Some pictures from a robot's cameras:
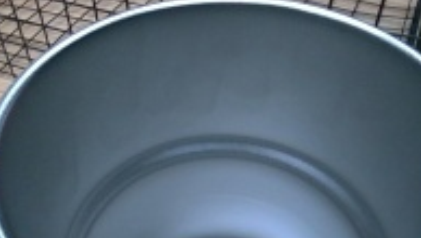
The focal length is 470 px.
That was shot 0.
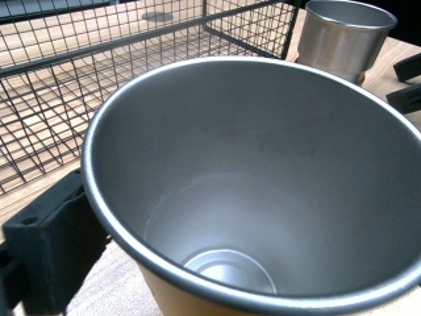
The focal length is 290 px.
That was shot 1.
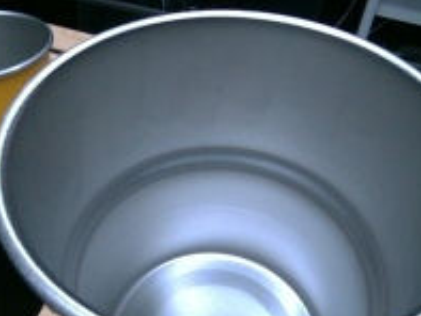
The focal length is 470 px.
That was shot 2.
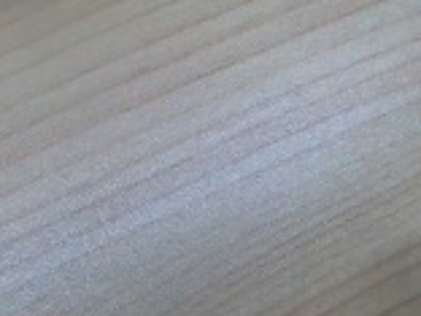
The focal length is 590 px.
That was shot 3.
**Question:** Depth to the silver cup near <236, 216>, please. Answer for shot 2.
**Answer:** 12.5 cm

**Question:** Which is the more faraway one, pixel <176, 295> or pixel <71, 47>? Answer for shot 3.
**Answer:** Pixel <71, 47>

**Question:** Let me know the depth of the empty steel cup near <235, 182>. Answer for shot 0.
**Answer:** 11.8 cm

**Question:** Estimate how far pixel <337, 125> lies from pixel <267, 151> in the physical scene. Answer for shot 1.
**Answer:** 2.9 cm

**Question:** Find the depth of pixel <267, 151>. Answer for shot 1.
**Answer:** 11.5 cm

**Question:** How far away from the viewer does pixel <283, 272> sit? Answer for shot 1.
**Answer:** 11.9 cm

